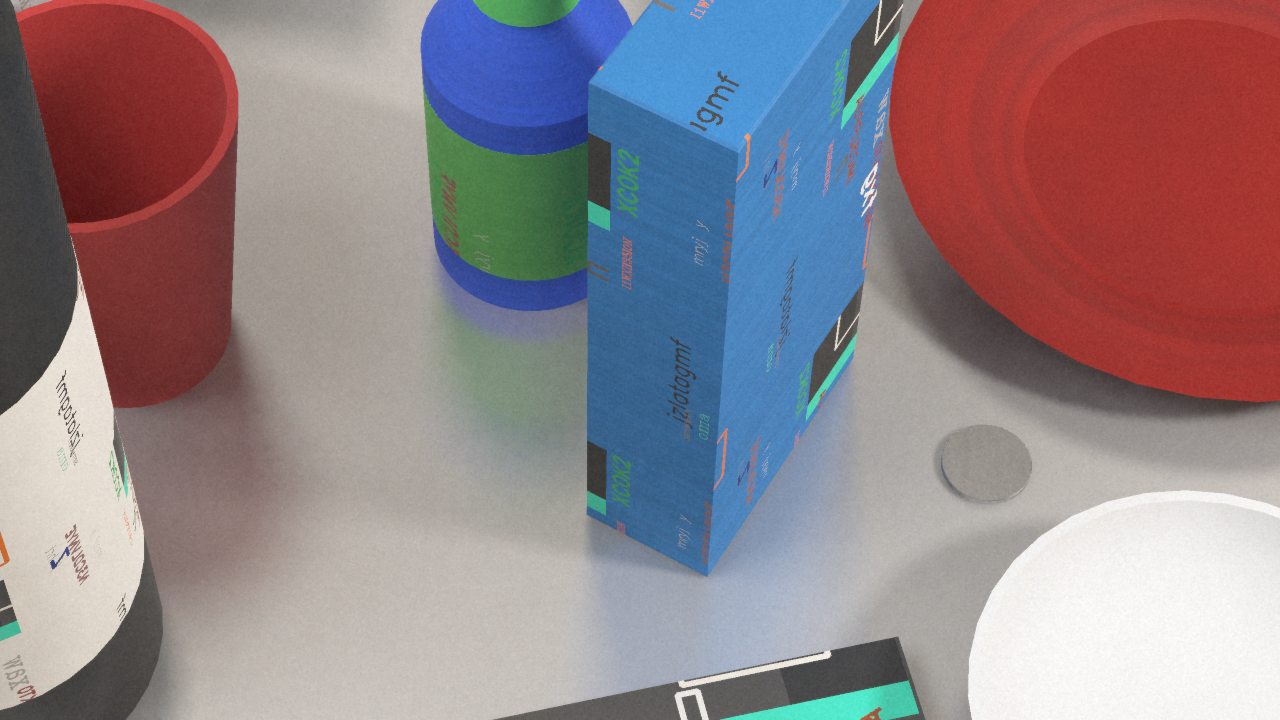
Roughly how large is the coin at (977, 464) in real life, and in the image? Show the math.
Actual span ≈ 2.5 cm
Endpoints: (941, 464), (1031, 464)
Span in the image = 1031 - 941 = 90 px
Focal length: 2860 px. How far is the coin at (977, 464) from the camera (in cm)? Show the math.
Depth = focal length · actual span / span in the image = 2860 · 2.5 / 90 = 79.4 cm
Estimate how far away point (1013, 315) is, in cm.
79.3
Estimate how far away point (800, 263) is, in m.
0.705
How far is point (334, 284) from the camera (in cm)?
81.9
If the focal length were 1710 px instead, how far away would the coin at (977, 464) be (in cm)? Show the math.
Depth = focal length · actual span / span in the image = 1710 · 2.5 / 90 = 47.5 cm
